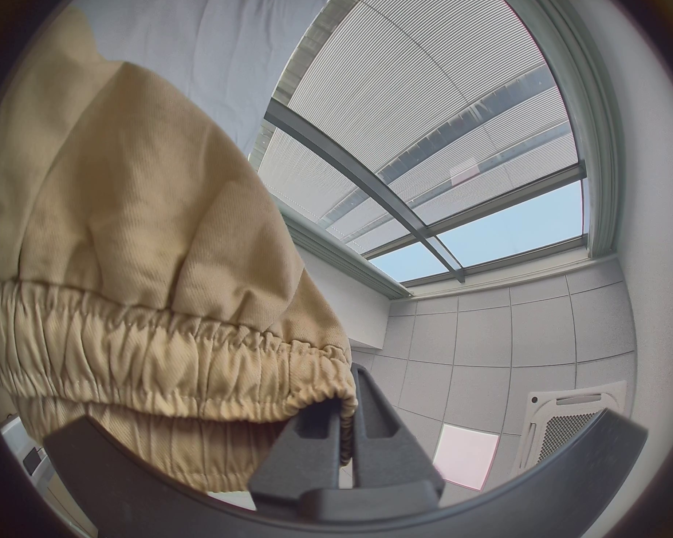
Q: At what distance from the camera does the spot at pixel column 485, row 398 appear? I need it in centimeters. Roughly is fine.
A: Looking through the camera, the spot at pixel column 485, row 398 is about 127 centimeters away.
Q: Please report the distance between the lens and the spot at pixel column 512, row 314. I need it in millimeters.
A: In this image, the depth of the spot at pixel column 512, row 314 is roughly 1435 millimeters.
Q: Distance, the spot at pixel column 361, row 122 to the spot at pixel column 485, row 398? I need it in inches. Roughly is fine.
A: The spot at pixel column 485, row 398 lies at a distance from the spot at pixel column 361, row 122 of about 100 inches.
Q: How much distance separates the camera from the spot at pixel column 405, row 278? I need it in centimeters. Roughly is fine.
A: The distance between the lens and the spot at pixel column 405, row 278 is 269 centimeters.
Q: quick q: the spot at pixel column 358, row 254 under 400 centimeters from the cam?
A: Yes
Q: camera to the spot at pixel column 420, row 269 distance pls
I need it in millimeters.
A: The spot at pixel column 420, row 269 is at a depth of 2374 millimeters.
